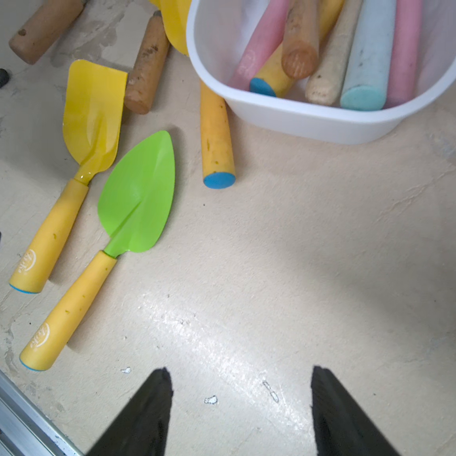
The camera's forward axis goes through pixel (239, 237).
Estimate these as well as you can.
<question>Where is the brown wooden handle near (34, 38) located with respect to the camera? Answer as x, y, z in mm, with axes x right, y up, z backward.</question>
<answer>[-194, 174, -253]</answer>
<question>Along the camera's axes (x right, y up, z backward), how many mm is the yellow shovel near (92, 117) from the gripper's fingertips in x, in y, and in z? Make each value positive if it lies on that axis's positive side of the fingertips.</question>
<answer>[-139, 154, -157]</answer>
